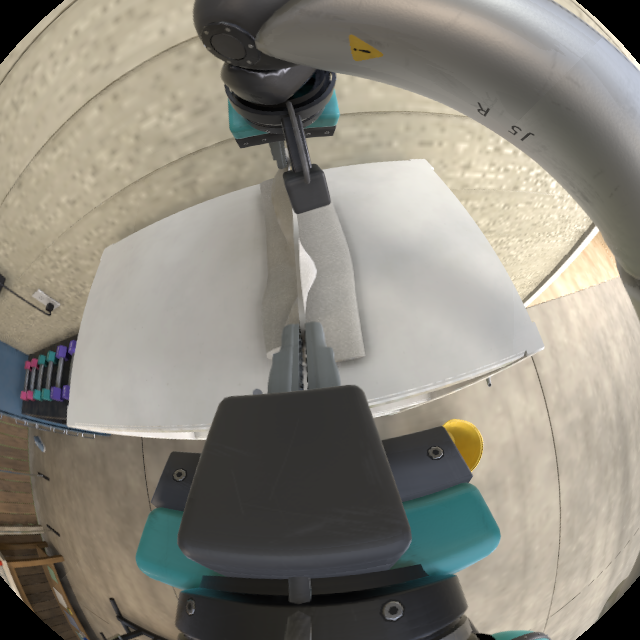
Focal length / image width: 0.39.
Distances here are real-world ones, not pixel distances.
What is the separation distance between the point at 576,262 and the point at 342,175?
2.774 m

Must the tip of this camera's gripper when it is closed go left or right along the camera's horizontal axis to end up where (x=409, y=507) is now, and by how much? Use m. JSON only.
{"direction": "right", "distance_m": 0.030}

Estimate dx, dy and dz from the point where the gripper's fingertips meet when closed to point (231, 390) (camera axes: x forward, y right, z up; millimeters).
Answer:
(49, -72, -57)

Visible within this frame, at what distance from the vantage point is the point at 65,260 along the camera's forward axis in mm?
405

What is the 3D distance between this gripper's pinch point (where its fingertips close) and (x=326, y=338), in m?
0.051

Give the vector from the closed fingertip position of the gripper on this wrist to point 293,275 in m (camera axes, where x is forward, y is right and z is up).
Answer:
(0.061, -0.014, 0.052)

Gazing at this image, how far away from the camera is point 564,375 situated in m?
1.105

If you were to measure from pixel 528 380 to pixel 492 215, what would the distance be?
48.41 inches

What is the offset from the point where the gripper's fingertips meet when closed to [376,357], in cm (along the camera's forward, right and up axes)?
(4.7, 6.2, -2.4)

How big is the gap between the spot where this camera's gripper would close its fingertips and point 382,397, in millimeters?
92

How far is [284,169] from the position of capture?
268 millimetres

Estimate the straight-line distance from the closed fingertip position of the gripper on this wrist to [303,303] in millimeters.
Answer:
21

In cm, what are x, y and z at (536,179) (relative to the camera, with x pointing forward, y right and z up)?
(43.2, 62.6, 40.6)

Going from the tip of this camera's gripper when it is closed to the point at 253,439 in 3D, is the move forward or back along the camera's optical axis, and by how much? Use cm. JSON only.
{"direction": "back", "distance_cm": 13.1}

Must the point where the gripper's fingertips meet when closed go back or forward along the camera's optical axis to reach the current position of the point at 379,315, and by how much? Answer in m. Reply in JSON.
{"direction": "forward", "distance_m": 0.063}

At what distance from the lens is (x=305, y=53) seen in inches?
1.88

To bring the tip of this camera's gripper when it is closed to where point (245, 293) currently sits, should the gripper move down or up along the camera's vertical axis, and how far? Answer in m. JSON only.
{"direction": "up", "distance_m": 0.039}

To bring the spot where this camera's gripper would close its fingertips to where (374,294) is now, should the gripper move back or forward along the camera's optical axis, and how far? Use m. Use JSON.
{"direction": "forward", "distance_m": 0.074}

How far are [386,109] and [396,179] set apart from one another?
0.503 feet

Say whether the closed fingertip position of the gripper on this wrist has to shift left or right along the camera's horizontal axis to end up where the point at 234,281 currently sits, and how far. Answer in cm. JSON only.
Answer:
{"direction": "left", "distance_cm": 8.7}
